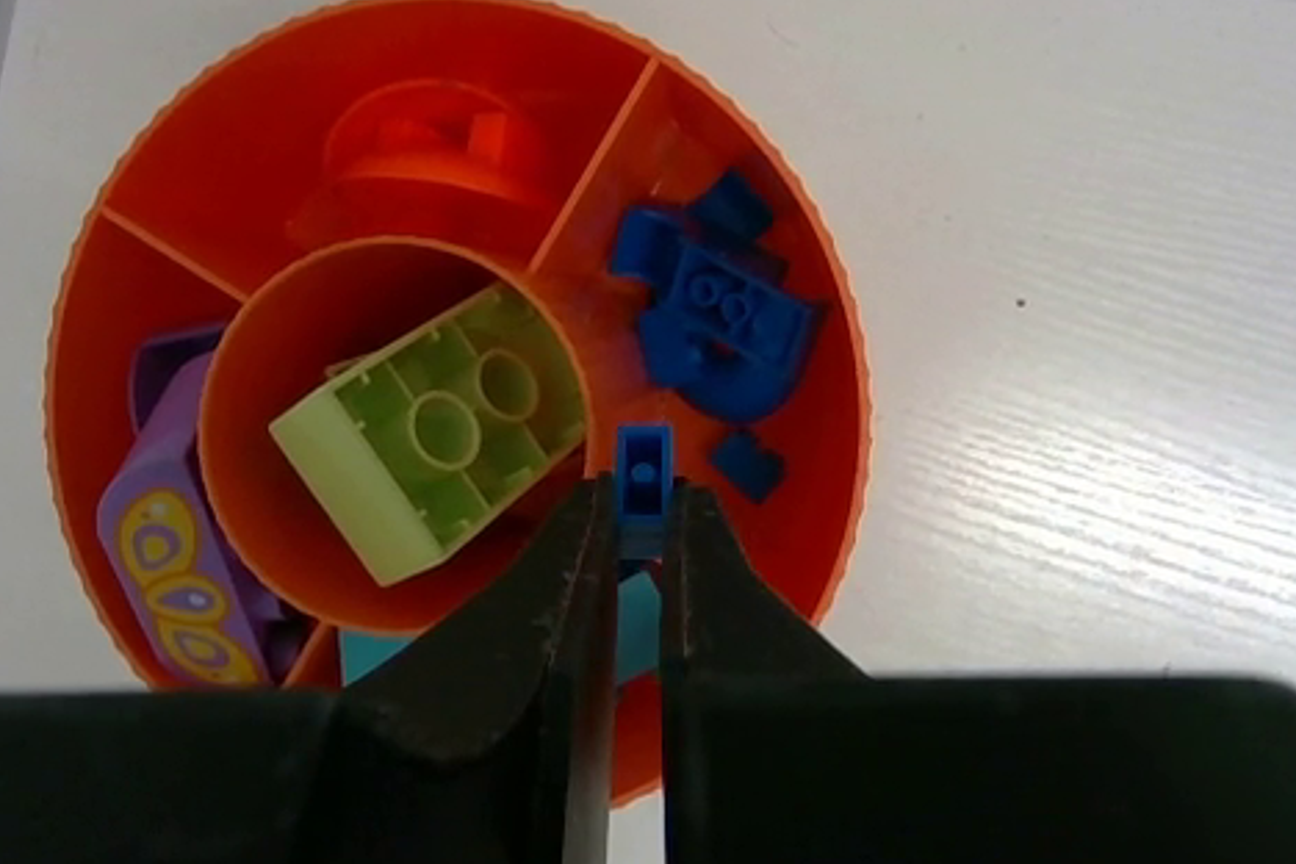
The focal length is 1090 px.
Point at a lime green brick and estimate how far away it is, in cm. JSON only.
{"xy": [452, 419], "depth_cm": 17.5}
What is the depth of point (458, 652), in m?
0.09
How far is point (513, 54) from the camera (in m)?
0.20
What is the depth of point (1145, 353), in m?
0.27
